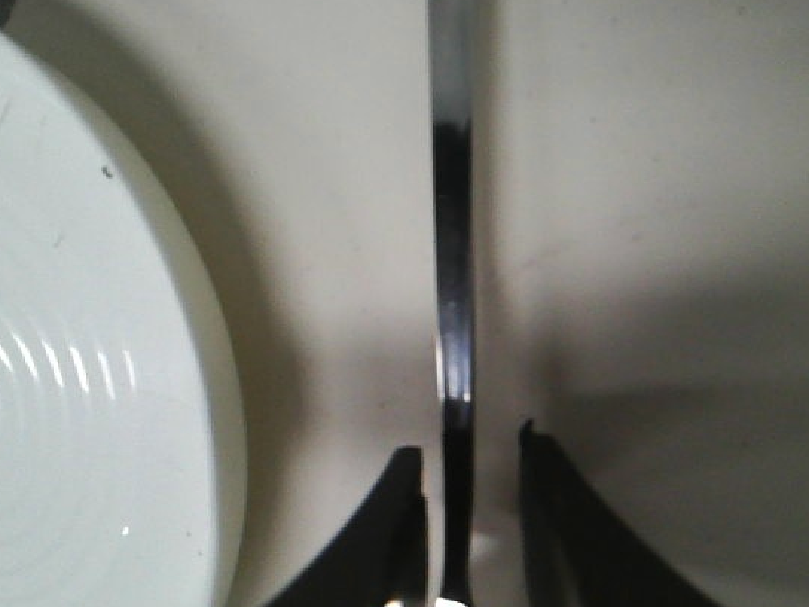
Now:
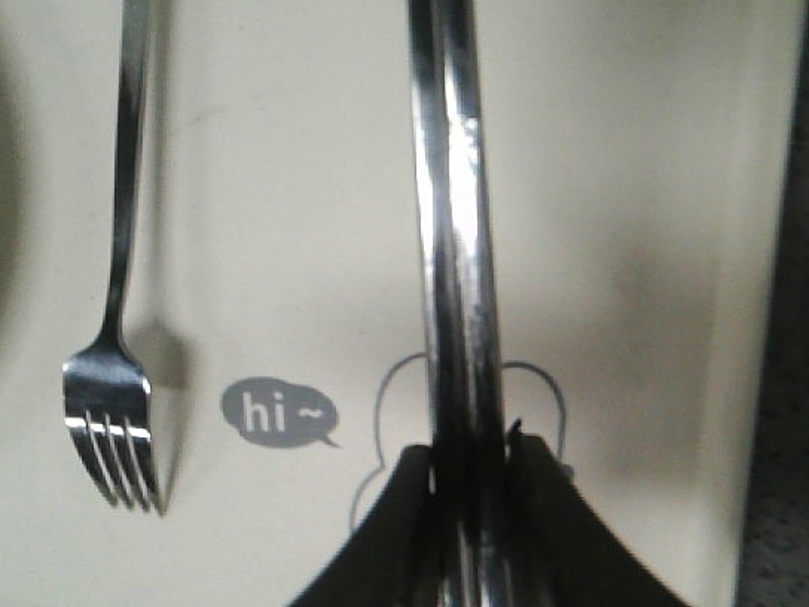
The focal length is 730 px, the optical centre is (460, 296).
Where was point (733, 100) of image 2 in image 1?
out of view
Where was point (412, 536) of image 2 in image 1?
on the gripper
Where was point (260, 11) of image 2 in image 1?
[627, 81]
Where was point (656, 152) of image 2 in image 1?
out of view
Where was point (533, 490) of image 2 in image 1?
on the gripper
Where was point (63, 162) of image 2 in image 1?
[340, 332]
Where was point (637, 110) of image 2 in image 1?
out of view
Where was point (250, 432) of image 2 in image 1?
out of view
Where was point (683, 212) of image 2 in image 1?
out of view
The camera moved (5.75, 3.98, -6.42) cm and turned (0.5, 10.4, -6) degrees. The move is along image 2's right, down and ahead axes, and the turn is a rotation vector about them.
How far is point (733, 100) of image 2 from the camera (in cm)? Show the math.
Same point in image 1: out of view, so can't triangulate
Depth by eye ≈ 16.3 cm
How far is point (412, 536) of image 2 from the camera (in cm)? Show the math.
Same point in image 1: it moves with the camera, so can't triangulate
Depth by eye ≈ 8.6 cm
